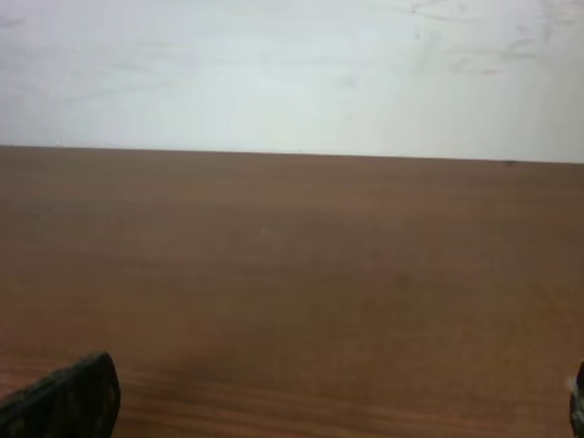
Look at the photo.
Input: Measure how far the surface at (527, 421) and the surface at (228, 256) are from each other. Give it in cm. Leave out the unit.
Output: 28.1
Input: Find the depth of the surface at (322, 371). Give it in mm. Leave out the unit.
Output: 317
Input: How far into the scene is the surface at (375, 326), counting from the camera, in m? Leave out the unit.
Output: 0.347
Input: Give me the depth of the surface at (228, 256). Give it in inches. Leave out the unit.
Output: 17.5
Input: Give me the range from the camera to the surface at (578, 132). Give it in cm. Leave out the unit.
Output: 53.9
